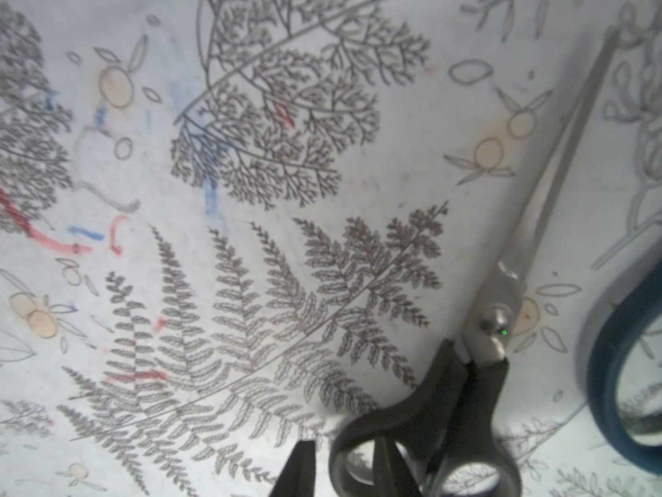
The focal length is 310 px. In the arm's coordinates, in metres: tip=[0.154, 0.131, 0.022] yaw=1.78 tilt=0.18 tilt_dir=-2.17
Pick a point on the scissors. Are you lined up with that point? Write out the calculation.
Scissors: pixel (439, 422)
Spot straight below the gripper: (349, 428)
Offset right in the picture ~ 0.027 m
Offset up in the picture ~ 0.009 m
Picture right, in the arm's axes = (cos(yaw), sin(yaw)) = (cos(1.78), sin(1.78)) = (-0.208, 0.978)
Picture up, in the arm's axes = (-sin(yaw), cos(yaw)) = (-0.978, -0.208)
Move = offset right * picture right + offset up * picture up = 0.027 * (-0.208, 0.978) + 0.009 * (-0.978, -0.208) = (-0.014, 0.025) m
New position = tip + move = (0.154, 0.131) + (-0.014, 0.025) = (0.140, 0.156) m
Distance to move = sqrt((-0.014)**2 + 0.025**2) = 0.029 m
Lined up (within 0.02 m)? 0.029 >= 0.02, so no
